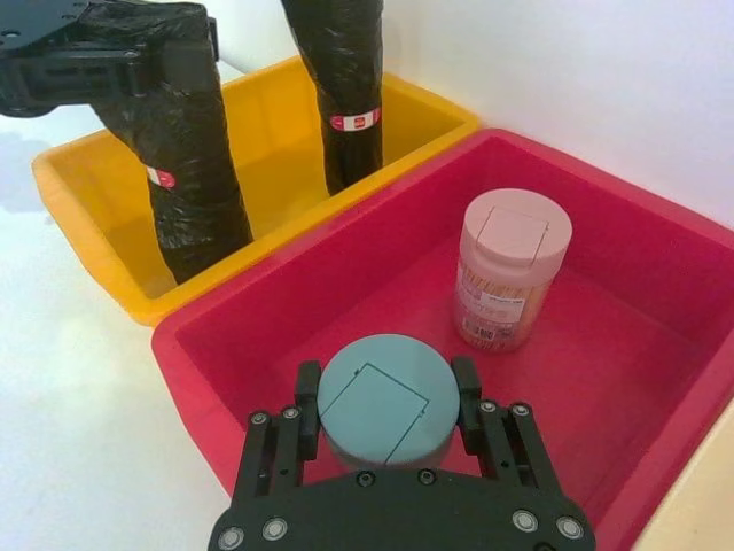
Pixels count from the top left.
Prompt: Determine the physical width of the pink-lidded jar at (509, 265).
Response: 2 inches or so.

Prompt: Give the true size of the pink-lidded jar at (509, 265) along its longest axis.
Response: About 3 inches.

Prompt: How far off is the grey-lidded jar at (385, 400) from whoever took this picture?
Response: Around 6 inches.

